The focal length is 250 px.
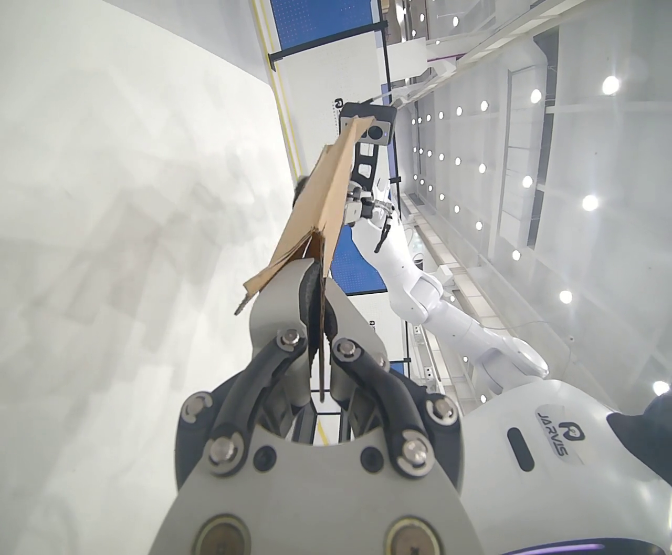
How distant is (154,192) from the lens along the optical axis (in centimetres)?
22.4

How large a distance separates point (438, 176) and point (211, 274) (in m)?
7.541

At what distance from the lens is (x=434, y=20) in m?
4.097

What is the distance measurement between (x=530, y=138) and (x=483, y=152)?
117.2cm

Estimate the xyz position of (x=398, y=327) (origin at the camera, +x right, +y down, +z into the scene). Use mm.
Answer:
(1166, 687, 3776)

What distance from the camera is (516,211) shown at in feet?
14.545

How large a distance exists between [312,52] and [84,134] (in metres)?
3.178

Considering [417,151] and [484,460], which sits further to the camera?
[417,151]

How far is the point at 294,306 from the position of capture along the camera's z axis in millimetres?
99

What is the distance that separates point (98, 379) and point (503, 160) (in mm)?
6039

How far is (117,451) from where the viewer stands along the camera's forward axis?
0.164 metres

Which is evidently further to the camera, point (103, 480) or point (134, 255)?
point (134, 255)

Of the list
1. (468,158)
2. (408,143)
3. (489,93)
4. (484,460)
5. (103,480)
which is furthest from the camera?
(408,143)

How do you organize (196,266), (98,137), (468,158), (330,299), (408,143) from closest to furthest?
(330,299) < (98,137) < (196,266) < (468,158) < (408,143)

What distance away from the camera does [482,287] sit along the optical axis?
18.118 feet

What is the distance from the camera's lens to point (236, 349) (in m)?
0.342

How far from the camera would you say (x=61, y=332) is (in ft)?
0.462

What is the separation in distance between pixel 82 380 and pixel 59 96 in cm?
18.4

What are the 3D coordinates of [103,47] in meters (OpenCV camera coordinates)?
(-0.170, -0.184, 0.173)

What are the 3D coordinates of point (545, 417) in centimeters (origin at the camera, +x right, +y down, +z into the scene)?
(36.3, 21.8, 38.0)

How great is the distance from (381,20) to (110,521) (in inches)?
131.84

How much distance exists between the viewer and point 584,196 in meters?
3.183
